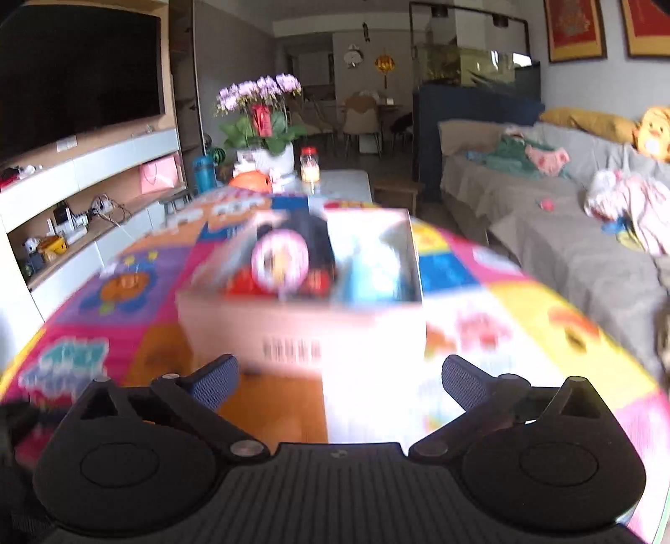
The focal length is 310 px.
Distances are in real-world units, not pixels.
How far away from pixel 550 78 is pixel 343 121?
8.762ft

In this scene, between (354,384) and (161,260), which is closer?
(354,384)

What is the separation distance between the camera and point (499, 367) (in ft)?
0.748

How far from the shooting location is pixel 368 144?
148.60 inches

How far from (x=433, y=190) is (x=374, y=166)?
4.618 ft

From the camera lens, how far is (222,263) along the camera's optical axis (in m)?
0.309

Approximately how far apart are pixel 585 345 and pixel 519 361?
0.087m

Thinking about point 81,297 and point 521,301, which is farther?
point 81,297

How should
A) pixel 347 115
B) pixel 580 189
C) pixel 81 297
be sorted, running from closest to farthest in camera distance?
pixel 81 297, pixel 580 189, pixel 347 115

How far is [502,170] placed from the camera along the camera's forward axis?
47.49 inches

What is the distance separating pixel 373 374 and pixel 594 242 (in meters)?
0.752

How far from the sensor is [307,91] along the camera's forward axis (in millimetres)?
5048

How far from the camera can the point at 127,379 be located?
238 millimetres

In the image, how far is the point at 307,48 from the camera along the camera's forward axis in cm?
458.3

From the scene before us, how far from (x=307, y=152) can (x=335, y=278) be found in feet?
3.715

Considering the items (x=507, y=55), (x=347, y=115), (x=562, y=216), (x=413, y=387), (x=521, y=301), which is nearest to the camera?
(x=413, y=387)

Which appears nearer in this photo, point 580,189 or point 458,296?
point 458,296

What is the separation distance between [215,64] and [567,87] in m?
3.389

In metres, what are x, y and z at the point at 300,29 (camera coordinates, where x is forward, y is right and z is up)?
(4.062, -0.661, 4.339)

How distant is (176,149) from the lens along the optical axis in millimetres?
2179

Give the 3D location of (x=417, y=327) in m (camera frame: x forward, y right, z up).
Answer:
(0.206, 0.054, -0.031)

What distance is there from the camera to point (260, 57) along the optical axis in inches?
147.05

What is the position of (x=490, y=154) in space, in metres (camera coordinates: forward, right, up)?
(1.376, 0.785, 0.653)
